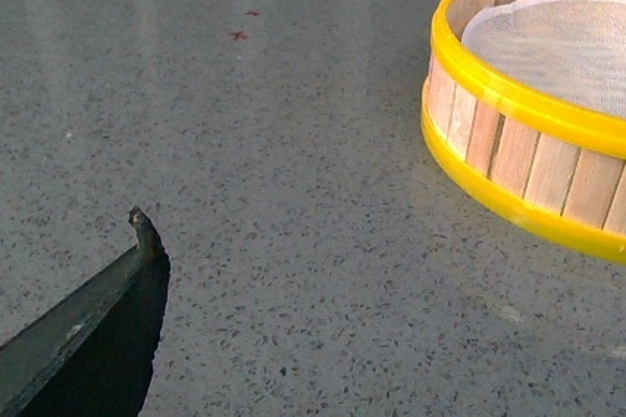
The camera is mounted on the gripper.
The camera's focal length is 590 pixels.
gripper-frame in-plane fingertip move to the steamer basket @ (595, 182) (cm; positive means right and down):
(9.2, 7.0)
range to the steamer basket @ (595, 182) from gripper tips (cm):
16.9
